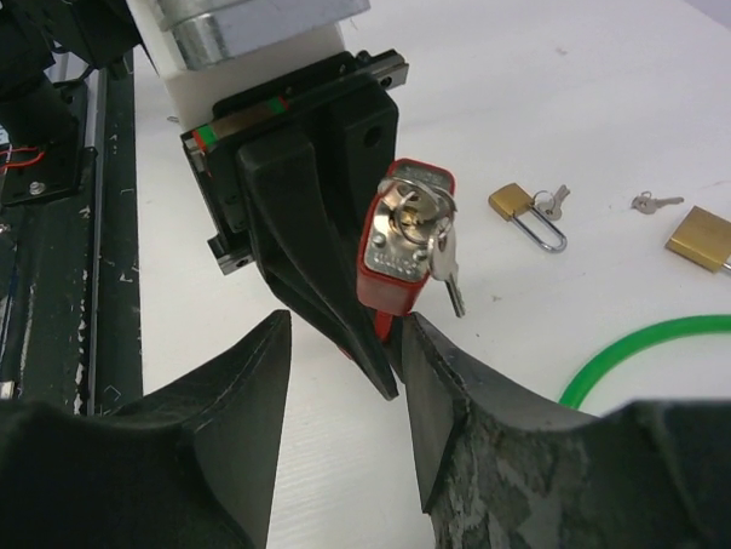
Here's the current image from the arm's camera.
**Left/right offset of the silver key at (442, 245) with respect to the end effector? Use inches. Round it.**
right by 1 inch

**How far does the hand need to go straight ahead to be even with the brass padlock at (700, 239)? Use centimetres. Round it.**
17 centimetres

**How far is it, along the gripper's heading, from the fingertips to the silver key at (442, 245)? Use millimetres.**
12 millimetres

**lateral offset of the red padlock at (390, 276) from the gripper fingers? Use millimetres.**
right by 13 millimetres

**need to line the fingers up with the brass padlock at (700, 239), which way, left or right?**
right

